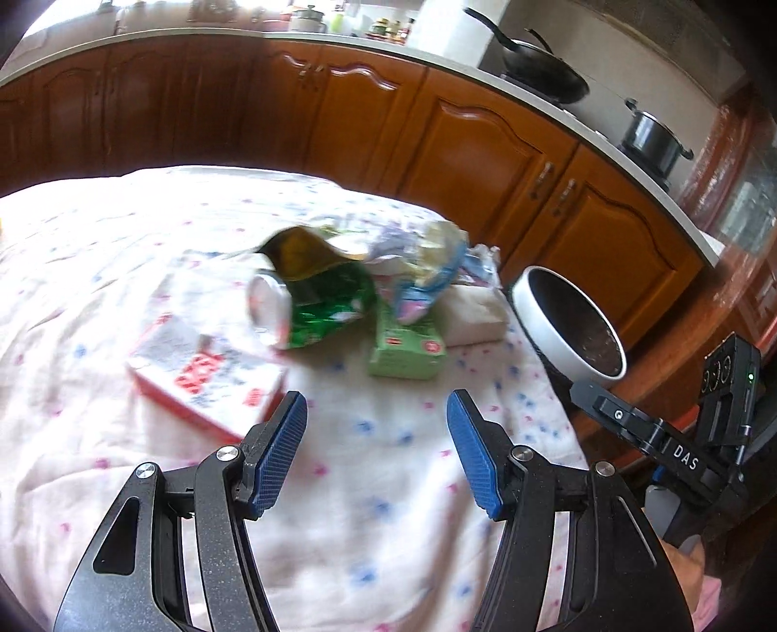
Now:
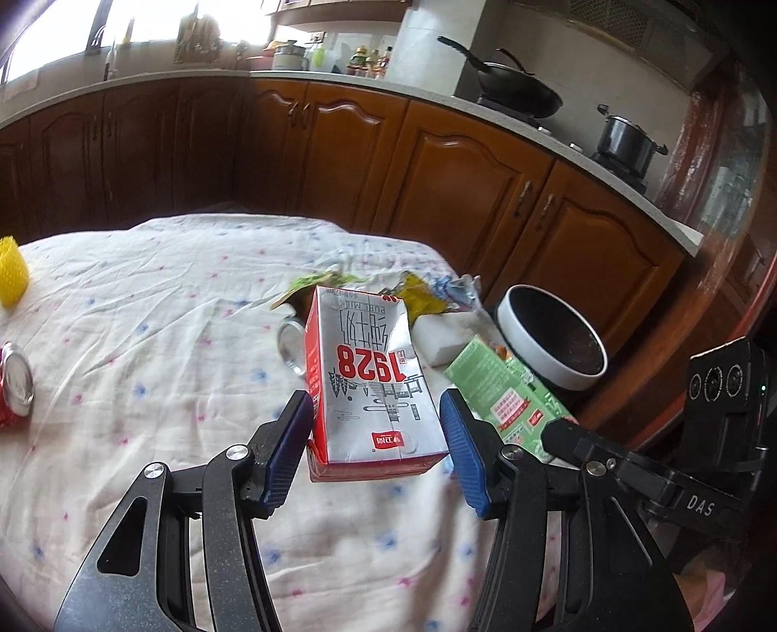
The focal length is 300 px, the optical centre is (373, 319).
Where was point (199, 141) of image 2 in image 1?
[205, 100]
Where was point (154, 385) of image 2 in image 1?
[96, 346]
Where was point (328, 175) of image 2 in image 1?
[336, 139]
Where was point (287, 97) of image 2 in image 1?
[300, 59]
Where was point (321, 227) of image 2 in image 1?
[320, 184]
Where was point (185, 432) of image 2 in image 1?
[122, 408]
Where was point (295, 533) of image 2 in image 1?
hidden
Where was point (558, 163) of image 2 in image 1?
[581, 147]
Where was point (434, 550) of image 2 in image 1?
[423, 587]
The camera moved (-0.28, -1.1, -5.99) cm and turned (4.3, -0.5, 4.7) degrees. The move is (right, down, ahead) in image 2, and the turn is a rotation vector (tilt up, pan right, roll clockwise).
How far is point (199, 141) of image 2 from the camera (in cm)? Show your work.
In image 1: (205, 100)
Lens distortion: too large to triangulate
Depth ≈ 105.1 cm
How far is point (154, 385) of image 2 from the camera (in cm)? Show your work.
In image 1: (96, 346)
Lens distortion: too large to triangulate
Depth ≈ 19.9 cm
